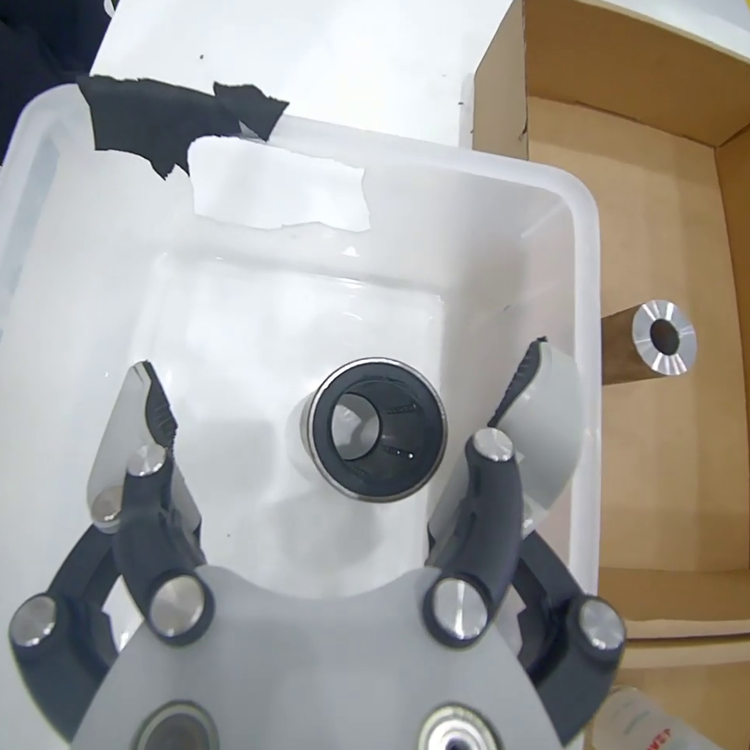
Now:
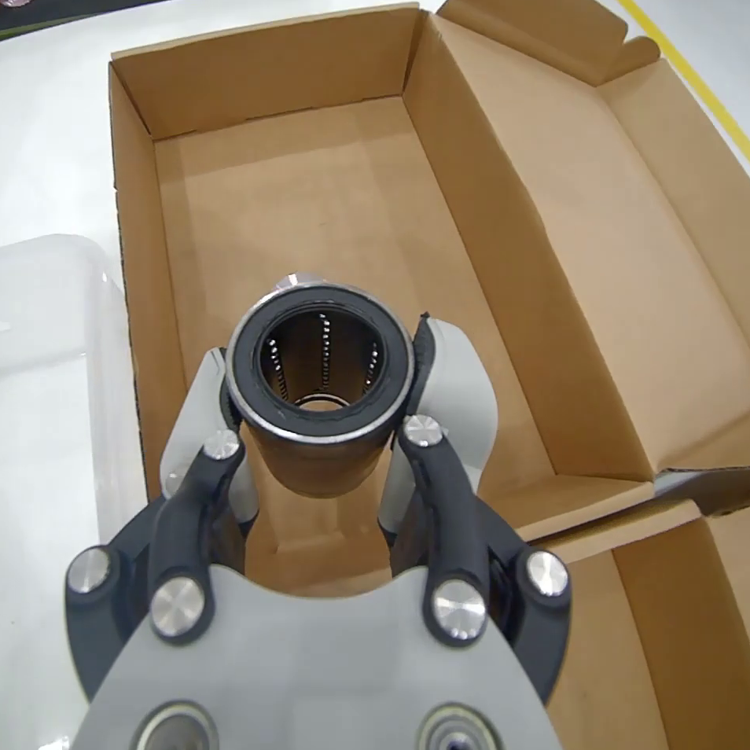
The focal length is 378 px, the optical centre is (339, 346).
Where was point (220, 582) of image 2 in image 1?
on the gripper
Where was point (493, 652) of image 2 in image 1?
on the gripper
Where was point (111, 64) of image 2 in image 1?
out of view
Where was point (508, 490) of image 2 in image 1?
[712, 567]
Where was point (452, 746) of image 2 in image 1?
on the gripper
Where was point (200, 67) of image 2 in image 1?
[593, 35]
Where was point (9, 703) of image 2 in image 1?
hidden
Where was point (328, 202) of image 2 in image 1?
[634, 225]
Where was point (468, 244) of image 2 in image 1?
[746, 326]
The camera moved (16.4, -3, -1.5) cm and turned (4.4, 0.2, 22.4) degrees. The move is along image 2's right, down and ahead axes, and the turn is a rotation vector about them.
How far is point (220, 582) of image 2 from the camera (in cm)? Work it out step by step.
Same point in image 1: it moves with the camera, so can't triangulate
Estimated depth: about 6.1 cm
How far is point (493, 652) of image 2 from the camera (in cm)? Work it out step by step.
Same point in image 1: it moves with the camera, so can't triangulate
Estimated depth: about 5.2 cm
